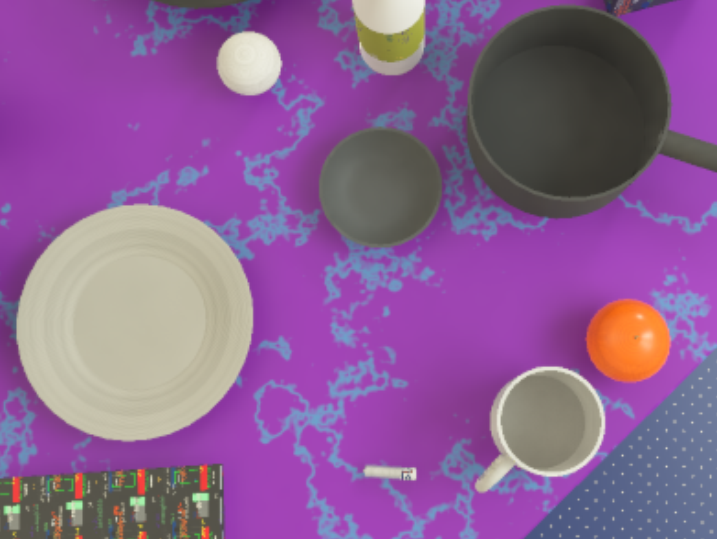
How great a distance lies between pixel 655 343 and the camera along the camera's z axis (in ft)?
3.135

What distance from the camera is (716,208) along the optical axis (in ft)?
3.377

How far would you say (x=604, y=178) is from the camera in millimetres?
1034

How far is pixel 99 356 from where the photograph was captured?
1.036 m

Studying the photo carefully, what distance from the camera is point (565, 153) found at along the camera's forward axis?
1039 millimetres

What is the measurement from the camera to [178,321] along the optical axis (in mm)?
1037

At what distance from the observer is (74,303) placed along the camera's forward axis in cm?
104.3
